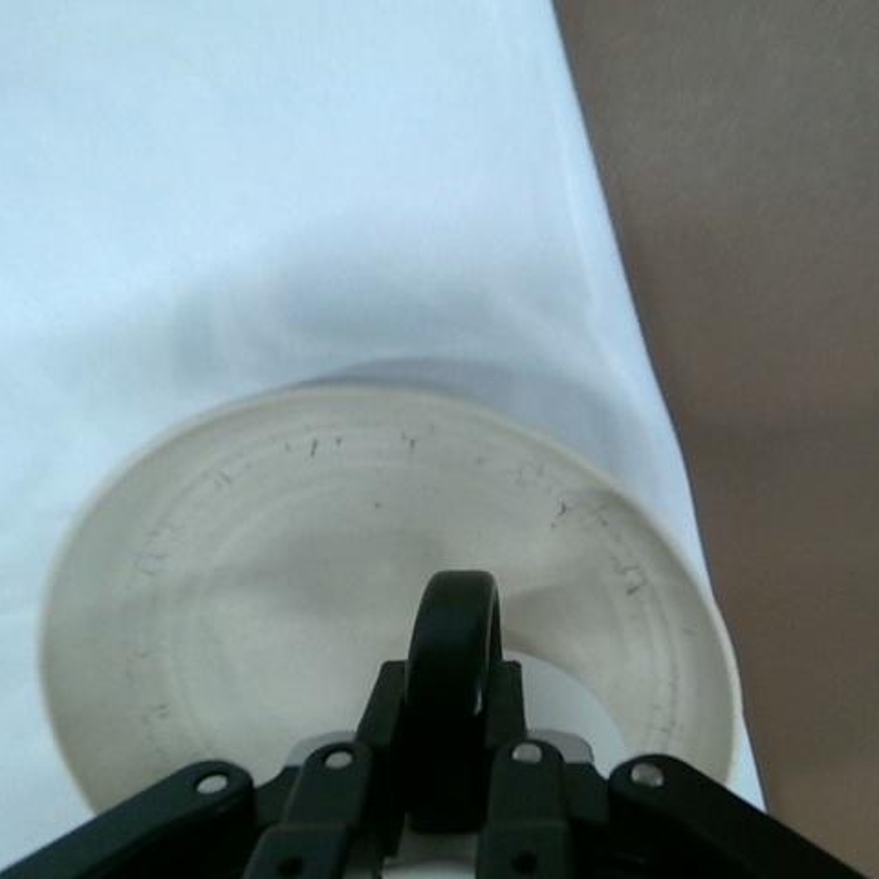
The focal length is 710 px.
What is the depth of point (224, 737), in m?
0.263
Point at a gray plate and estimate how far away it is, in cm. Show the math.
Pixel: (273, 550)
Edges: (46, 605), (689, 575)
Size in pixels = sqrt((689 - 46)**2 + (605 - 575)**2) = 644 px
Actual size ~ 21.3 cm
Depth = focal length * actual size / size in pixels = 710 * 21.3 / 644 = 23.5 cm
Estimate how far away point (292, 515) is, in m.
0.232
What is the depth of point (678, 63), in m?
0.193
